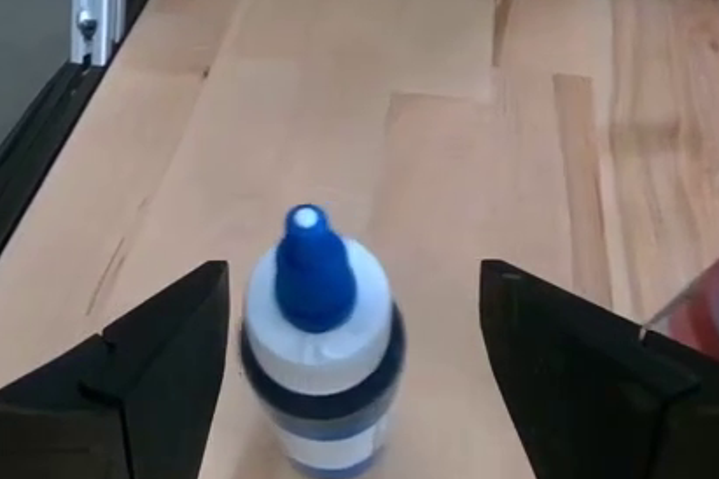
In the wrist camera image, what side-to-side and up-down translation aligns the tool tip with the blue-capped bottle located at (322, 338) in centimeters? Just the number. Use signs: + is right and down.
-0.8, 0.2

